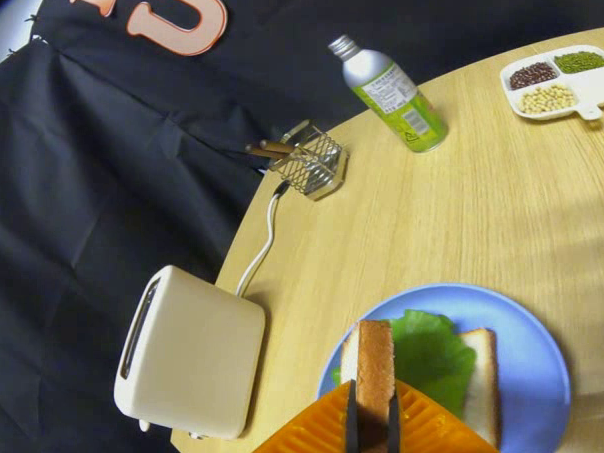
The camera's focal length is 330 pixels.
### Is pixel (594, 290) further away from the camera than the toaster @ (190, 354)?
No.

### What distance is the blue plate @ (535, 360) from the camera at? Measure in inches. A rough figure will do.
About 6in.

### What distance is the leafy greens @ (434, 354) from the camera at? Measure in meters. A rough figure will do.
About 0.19m.

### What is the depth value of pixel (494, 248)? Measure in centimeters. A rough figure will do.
About 24cm.

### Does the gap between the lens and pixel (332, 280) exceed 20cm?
Yes.

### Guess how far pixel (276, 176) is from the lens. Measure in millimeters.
About 808mm.

